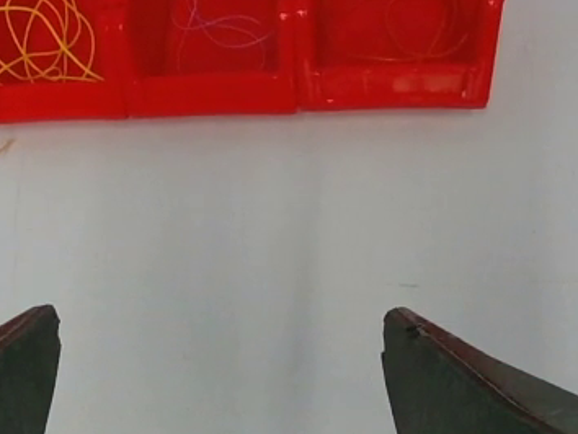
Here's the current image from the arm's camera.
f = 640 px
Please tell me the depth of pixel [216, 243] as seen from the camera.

43.9 cm

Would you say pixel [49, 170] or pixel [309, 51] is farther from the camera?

pixel [49, 170]

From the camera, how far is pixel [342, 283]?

41.7 cm

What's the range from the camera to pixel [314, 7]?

41.4 cm

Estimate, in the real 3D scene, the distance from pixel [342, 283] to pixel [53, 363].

28.9 cm

